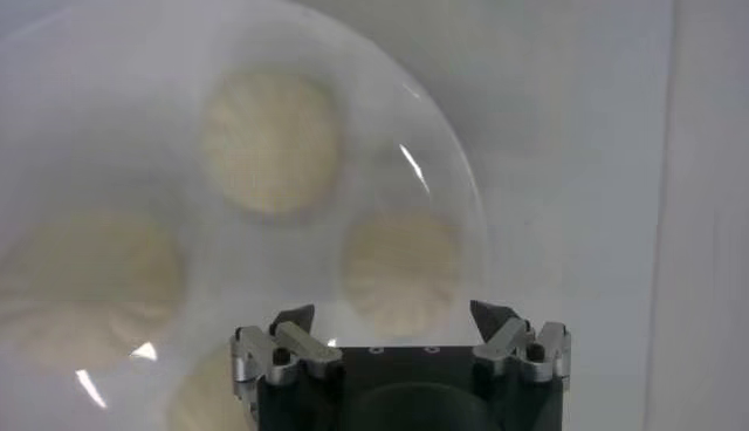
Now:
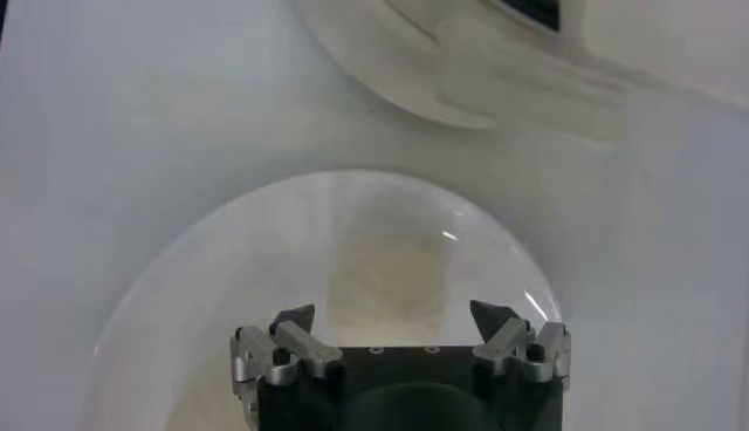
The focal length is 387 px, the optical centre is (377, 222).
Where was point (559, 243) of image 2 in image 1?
[470, 103]
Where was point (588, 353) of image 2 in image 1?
[504, 221]
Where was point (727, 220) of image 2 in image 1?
[639, 92]
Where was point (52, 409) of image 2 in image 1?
out of view
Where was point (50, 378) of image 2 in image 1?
out of view
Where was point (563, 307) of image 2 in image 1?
[476, 172]
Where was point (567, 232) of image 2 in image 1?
[477, 93]
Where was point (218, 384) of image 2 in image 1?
[72, 243]
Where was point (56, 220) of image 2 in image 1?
out of view
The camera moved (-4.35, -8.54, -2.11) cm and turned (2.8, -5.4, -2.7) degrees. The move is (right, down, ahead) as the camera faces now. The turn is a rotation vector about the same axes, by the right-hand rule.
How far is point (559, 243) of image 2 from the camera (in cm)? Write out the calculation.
Same point in image 1: (470, 103)
Lens distortion: small
With the camera's turn undone = (470, 103) rotated by (-2.8, 5.4, 2.7) degrees = (513, 126)
Parallax in y = 126 - 243 = -117 px
Pixels from centre = 126 - 222 = -96 px
Depth = (focal length * move down - pixels from centre * move ahead) / parallax = (387 * (-8.54) - (-96) * (-2.11)) / (-117) = (-3304.98 - 202.56) / (-117) = -3507.54 / (-117) = 30.0 cm
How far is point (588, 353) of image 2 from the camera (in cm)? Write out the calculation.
Same point in image 1: (504, 221)
Lens distortion: small
With the camera's turn undone = (504, 221) rotated by (-2.8, 5.4, 2.7) degrees = (545, 247)
Parallax in y = 247 - 353 = -106 px
Pixels from centre = 247 - 222 = 25 px
Depth = (focal length * move down - pixels from centre * move ahead) / parallax = (387 * (-8.54) - 25 * (-2.11)) / (-106) = (-3304.98 - (-52.75)) / (-106) = -3252.23 / (-106) = 30.7 cm
